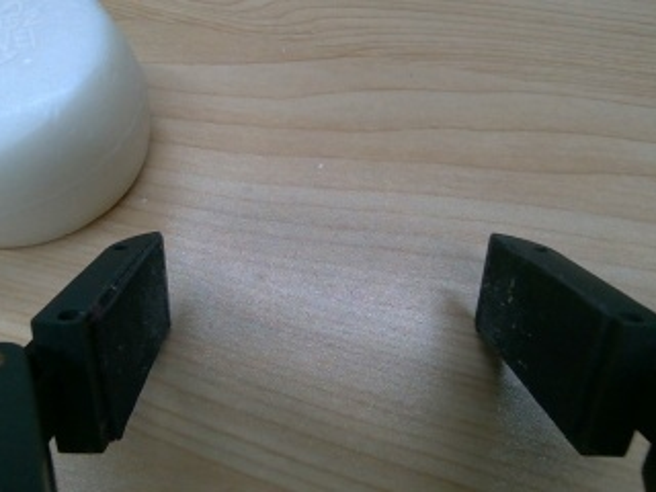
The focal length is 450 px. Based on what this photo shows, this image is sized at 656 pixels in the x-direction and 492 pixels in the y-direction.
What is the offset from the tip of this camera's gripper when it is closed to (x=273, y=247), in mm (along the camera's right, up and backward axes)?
(-12, 6, -1)

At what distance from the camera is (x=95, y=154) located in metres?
0.093

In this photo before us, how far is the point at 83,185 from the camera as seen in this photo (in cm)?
9.5

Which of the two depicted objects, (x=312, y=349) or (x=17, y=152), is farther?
(x=312, y=349)

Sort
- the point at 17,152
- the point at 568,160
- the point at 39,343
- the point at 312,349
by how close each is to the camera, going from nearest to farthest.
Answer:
the point at 39,343 → the point at 17,152 → the point at 312,349 → the point at 568,160

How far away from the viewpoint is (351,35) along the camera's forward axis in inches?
6.06

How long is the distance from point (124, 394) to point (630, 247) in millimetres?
125

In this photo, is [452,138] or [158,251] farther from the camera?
[452,138]

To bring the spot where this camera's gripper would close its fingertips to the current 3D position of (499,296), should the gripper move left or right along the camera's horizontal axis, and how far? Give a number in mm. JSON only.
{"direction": "right", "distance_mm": 34}

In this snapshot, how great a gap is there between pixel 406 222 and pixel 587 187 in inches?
2.10

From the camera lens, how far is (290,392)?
97 millimetres

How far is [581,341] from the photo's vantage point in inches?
2.72

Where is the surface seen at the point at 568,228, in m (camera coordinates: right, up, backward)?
(0.063, 0.005, -0.124)

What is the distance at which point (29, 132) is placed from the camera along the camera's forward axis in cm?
8.3

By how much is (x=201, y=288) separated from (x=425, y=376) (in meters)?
0.056

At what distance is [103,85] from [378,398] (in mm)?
90

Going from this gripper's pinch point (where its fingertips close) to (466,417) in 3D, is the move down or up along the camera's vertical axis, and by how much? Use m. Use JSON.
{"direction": "down", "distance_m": 0.030}

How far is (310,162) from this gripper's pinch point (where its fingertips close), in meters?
0.033

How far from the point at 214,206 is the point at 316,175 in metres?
0.030

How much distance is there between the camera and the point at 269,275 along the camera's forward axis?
0.110 m

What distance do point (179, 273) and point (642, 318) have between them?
91 mm

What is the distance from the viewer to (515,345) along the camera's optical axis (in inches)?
3.29

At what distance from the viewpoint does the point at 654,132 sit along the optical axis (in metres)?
0.143

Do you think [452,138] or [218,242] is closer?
[218,242]

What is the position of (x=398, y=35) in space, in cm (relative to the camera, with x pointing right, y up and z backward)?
(2.4, 7.2, -15.6)

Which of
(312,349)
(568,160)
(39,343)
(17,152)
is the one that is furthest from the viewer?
(568,160)

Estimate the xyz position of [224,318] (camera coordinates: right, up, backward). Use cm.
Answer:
(-2.5, -1.7, -10.4)
